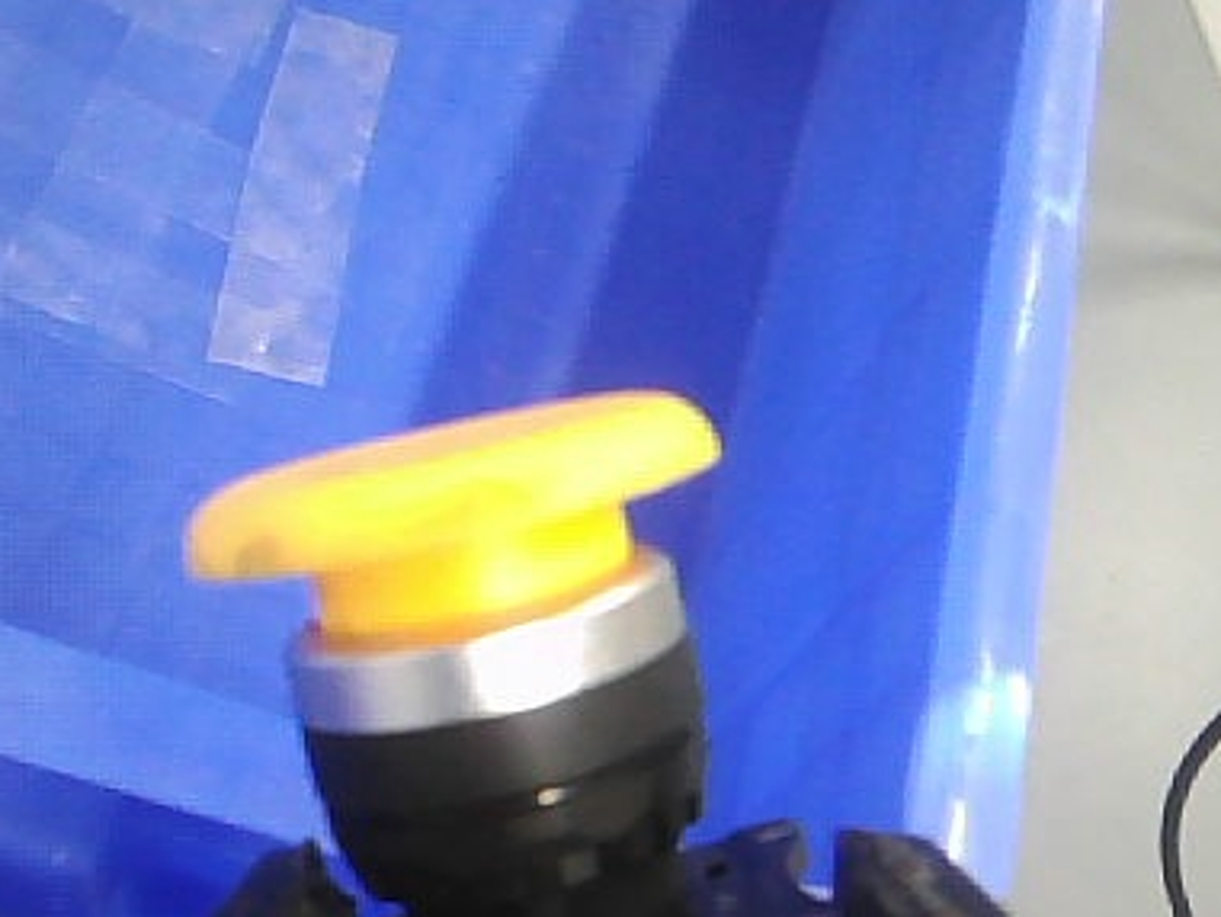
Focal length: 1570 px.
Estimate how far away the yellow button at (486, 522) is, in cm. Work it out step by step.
Physical span ≈ 3.0 cm
Edge pixels: (272, 577), (704, 468)
Apparent span = √((704 - 272)² + (577 - 468)²) = 446 px
Depth = focal length × physical span / apparent span = 1570 × 3.0 / 446 = 10.6 cm
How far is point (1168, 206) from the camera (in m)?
1.668
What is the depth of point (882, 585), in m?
0.253
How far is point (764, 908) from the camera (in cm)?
11.4
